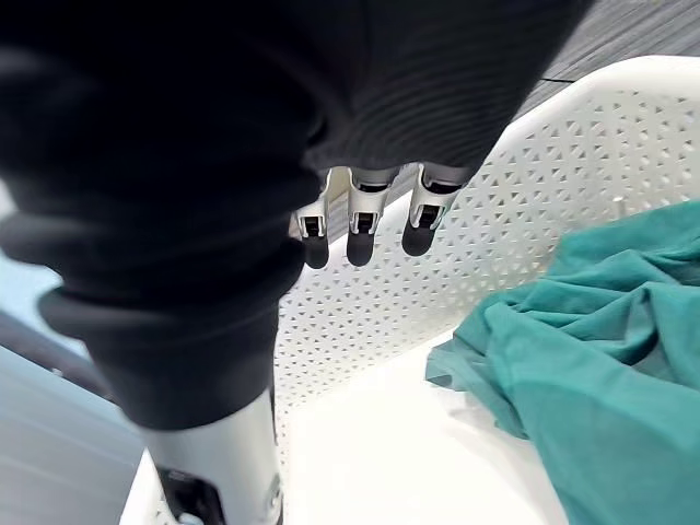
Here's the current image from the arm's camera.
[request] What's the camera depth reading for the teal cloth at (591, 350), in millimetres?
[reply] around 154 millimetres
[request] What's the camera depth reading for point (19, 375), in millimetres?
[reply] around 392 millimetres
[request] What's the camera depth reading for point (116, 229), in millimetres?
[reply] around 41 millimetres
